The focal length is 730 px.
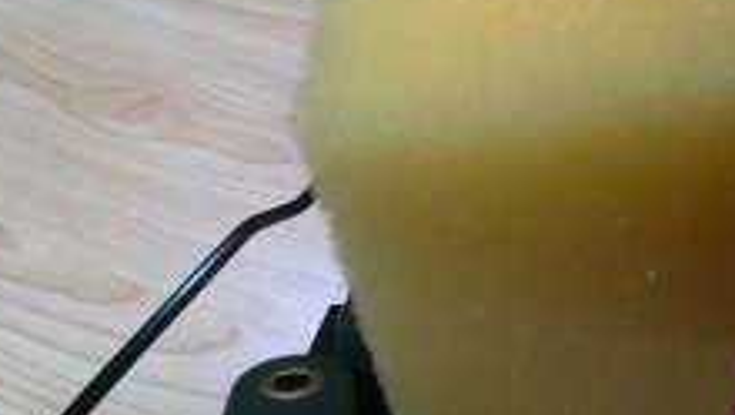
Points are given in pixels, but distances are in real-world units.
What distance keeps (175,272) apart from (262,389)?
0.145 m

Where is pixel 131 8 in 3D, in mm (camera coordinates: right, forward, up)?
(-87, 299, 75)

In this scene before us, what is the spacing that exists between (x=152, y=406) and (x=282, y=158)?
0.278ft

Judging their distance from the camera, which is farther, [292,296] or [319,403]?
[292,296]

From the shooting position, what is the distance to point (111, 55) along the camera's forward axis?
28.3 centimetres

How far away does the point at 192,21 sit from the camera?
0.947 feet

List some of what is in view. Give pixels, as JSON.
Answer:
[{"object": "sponge", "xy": [593, 229]}]

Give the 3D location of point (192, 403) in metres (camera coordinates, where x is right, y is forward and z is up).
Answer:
(-0.043, 0.188, -0.049)

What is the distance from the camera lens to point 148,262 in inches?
8.63

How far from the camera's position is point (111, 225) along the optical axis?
0.231 m

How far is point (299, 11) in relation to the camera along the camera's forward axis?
0.284 meters

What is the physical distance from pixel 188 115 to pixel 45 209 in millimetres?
52

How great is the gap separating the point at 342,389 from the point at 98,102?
8.54 inches

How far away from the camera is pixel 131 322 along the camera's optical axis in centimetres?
20.7

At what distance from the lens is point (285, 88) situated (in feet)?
0.843

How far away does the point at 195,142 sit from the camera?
0.247m
